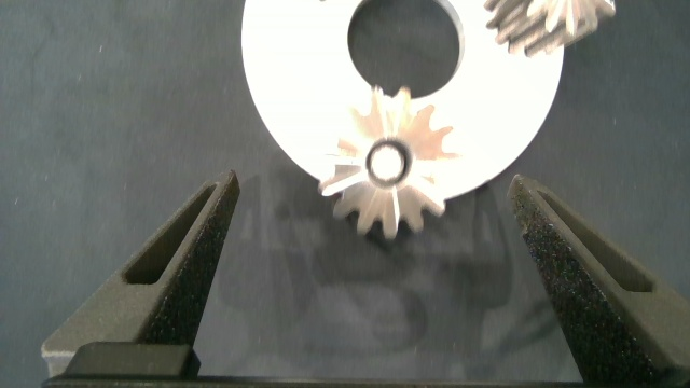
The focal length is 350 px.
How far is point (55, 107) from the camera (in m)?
0.15
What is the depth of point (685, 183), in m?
0.17
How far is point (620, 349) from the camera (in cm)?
7.2
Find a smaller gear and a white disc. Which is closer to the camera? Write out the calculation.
Smaller gear: pixel (386, 161), depth ≈ 11.1 cm
White disc: pixel (492, 102), depth ≈ 15.3 cm
Compare the depths: 11.1 < 15.3
Closer to the camera: smaller gear
